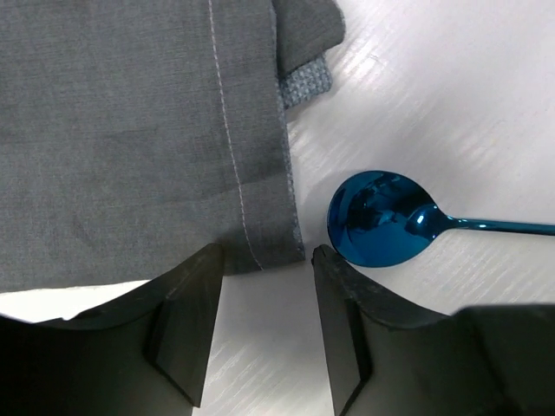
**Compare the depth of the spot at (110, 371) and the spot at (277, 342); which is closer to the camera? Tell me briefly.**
The spot at (110, 371) is in front.

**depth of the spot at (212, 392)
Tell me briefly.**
It's about 15.2 cm away.

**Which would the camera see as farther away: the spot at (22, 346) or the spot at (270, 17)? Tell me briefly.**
That's the spot at (270, 17).

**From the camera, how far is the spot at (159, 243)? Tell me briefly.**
It's 14.7 cm away.

